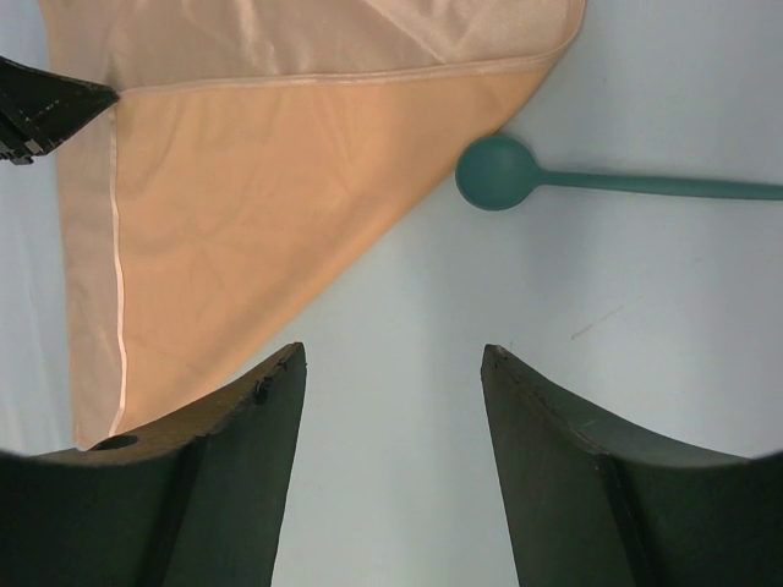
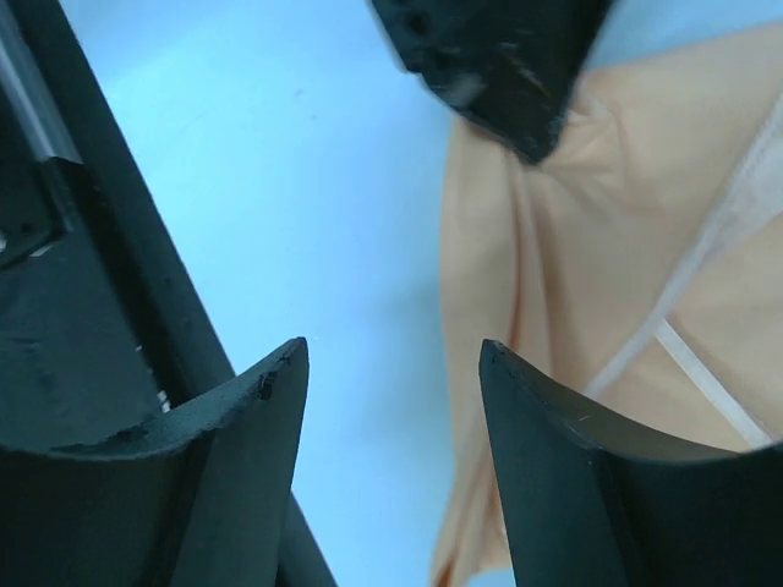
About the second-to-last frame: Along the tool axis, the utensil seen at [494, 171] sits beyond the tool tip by 14 centimetres.
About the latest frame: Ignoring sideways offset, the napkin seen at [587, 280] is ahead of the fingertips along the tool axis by 6 centimetres.
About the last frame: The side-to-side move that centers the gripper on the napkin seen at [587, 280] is 9 centimetres right.
